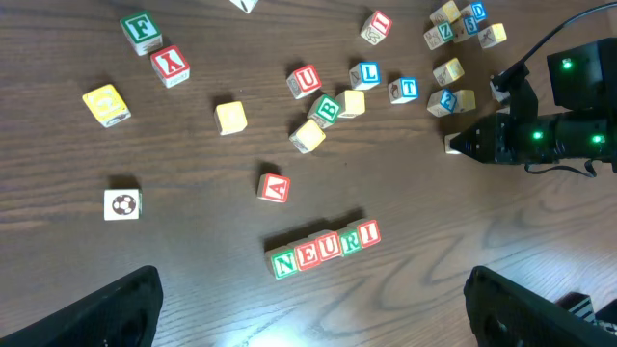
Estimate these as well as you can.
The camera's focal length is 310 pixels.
[request] If you tore the picture into two strips with a vertical tear separating the yellow cube located at (229, 117) from the blue-lettered cube located at (403, 90), which strip would the yellow cube located at (229, 117) be on, the right or left strip?
A: left
B: right
[reply] A
[request] Suppose I flip the picture like a mirror. Where does the blue-lettered cube located at (403, 90) land relative to the yellow cube located at (229, 117): right or left?
A: left
B: right
[reply] A
